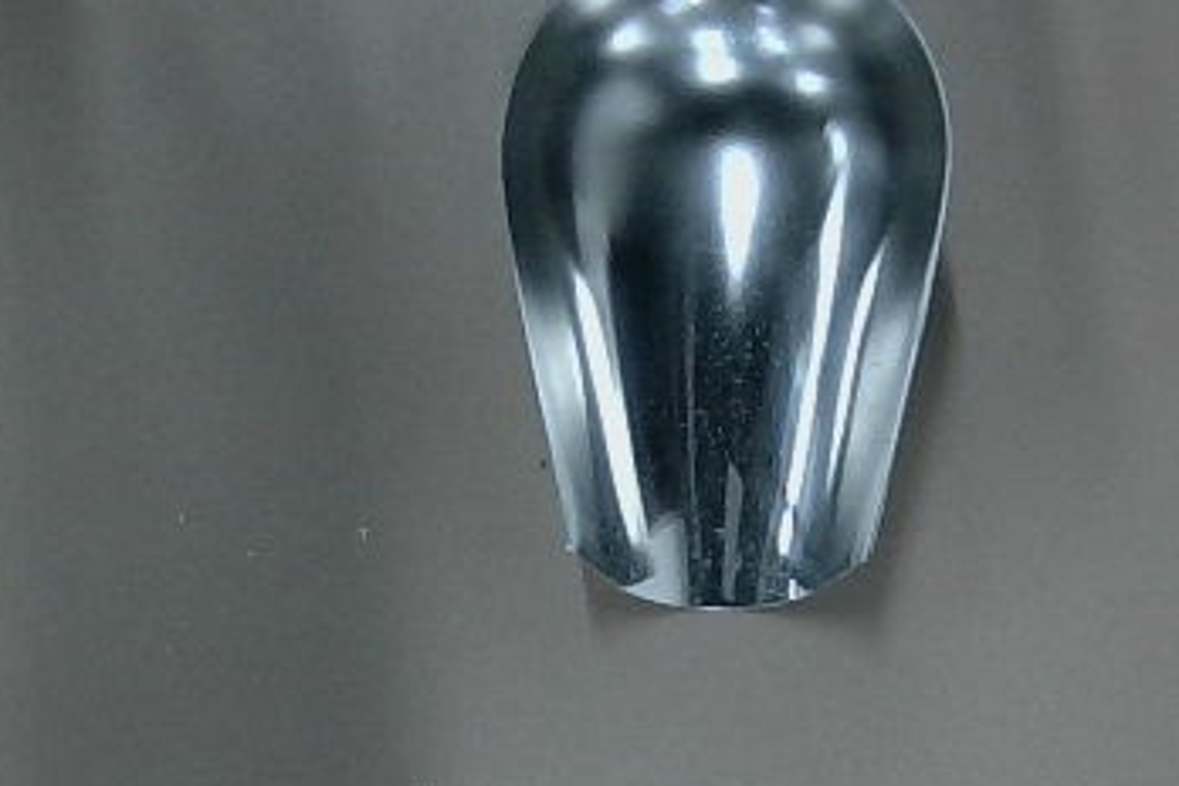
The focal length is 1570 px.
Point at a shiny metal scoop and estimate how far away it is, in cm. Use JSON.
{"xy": [726, 127], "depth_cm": 33.2}
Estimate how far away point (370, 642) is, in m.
0.370
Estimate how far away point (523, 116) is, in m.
0.330
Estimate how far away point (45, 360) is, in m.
0.371
